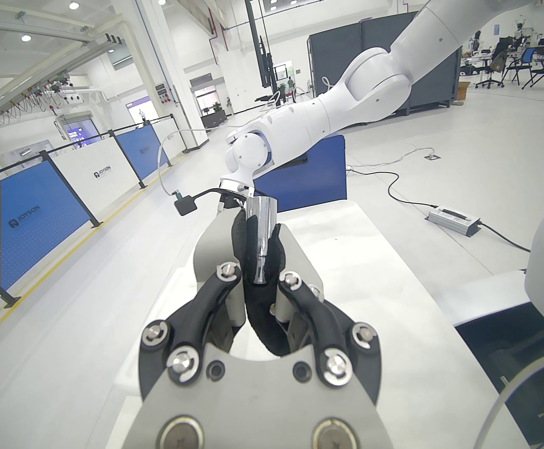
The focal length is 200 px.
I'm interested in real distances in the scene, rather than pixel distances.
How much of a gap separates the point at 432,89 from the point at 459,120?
34.86 inches

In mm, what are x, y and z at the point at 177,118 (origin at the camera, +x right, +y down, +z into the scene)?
(-2419, -3179, 5795)

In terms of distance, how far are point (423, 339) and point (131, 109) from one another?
779.0cm

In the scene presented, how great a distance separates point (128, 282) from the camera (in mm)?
1670

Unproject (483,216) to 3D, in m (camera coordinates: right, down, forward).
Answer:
(1.505, -0.080, 1.269)

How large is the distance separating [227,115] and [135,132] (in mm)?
3998

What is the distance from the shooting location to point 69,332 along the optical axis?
1366mm

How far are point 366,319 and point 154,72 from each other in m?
6.838

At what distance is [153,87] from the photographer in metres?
5.147

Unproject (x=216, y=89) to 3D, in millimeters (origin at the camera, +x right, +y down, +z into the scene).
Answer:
(-1456, -4599, 6612)

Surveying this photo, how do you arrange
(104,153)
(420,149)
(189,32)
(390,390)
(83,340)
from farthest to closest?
1. (189,32)
2. (104,153)
3. (420,149)
4. (83,340)
5. (390,390)

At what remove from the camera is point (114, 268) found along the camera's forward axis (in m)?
1.905

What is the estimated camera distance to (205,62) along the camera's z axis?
20.392 ft

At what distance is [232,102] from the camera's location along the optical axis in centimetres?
670.2

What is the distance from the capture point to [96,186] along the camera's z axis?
313.5cm

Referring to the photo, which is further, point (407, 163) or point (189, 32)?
point (189, 32)

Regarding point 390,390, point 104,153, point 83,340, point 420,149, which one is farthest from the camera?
point 104,153

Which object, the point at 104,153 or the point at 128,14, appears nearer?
the point at 104,153

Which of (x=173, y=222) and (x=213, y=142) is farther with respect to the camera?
(x=213, y=142)

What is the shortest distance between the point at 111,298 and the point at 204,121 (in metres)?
7.011

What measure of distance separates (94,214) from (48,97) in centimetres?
491.0

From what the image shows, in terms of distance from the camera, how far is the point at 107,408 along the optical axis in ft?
2.969

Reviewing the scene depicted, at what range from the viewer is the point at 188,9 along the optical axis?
16.990ft
